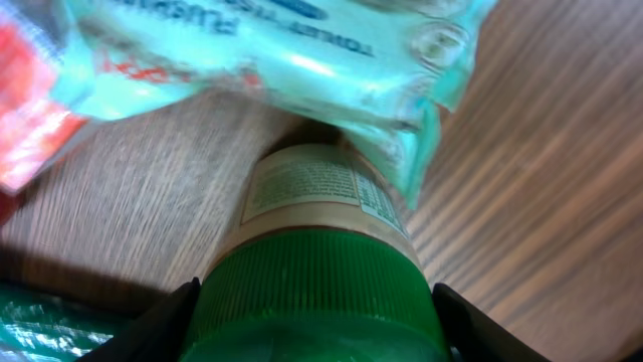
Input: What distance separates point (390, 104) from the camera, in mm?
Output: 73 millimeters
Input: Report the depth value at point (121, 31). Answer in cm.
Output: 6.4 centimeters
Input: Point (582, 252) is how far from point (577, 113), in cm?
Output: 7.7 centimeters
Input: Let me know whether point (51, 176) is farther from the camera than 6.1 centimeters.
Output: Yes
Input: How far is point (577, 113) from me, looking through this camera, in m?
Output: 0.128 meters
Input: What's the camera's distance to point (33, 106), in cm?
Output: 9.8 centimeters
